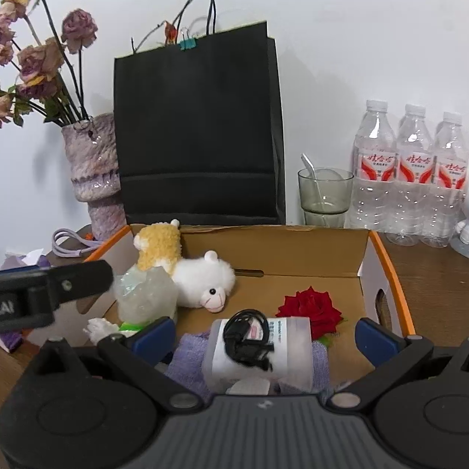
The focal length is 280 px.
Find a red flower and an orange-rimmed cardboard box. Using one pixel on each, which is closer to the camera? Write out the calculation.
Red flower: pixel (311, 304), depth ~ 26.0 cm
Orange-rimmed cardboard box: pixel (276, 262), depth ~ 35.3 cm
Compare the depths: 26.0 < 35.3
Closer: red flower
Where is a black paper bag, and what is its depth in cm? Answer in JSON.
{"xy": [200, 133], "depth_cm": 34.2}
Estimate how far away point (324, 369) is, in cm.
21.9
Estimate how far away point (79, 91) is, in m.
0.312
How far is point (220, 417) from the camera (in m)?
0.050
